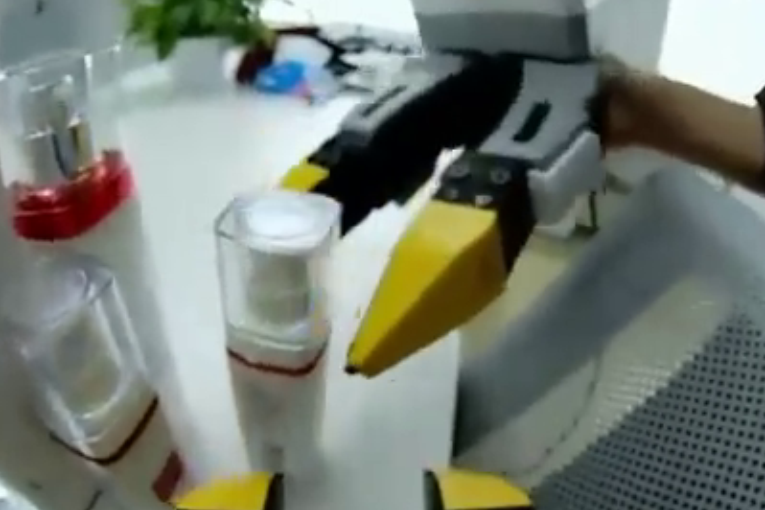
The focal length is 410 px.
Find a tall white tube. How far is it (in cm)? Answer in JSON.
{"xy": [275, 234], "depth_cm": 8.8}
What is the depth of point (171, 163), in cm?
43.4
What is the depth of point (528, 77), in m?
0.114
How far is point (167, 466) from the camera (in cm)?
10.5
